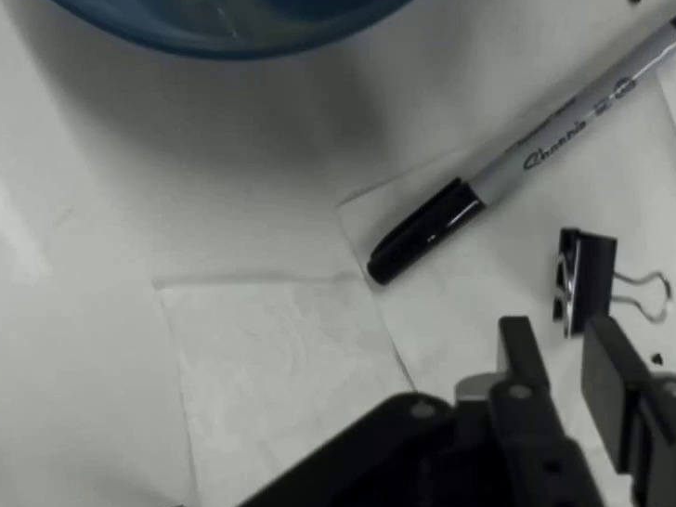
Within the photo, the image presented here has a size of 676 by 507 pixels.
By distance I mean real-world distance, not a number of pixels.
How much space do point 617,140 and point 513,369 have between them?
0.375 feet

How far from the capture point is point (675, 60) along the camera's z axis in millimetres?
206

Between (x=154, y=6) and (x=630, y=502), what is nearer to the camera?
(x=630, y=502)

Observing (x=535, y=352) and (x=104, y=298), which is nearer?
(x=535, y=352)

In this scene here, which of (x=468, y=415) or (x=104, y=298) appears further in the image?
(x=104, y=298)

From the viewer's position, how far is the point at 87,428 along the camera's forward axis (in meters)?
0.310

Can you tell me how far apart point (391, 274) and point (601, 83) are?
0.095 metres

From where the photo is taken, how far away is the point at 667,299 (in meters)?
0.220

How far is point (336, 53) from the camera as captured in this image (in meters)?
0.240

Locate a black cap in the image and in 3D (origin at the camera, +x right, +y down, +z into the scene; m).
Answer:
[425,231], at (0.031, -0.008, 0.234)

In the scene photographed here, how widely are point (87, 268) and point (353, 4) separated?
162 mm

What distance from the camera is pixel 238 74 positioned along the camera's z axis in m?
0.253

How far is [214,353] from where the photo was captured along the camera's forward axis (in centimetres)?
28.2

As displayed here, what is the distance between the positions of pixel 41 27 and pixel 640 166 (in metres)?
0.222

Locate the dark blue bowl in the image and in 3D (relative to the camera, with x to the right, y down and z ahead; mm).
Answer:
[255,26], at (-22, -62, 193)

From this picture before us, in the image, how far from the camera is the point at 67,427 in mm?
313

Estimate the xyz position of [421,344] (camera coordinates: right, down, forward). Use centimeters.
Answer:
(3.1, 3.4, 25.2)

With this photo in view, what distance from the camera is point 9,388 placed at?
1.043ft

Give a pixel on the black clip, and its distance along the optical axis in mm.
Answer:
[591, 276], 222 mm

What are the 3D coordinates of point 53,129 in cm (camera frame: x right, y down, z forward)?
(-10.7, -4.7, 28.2)
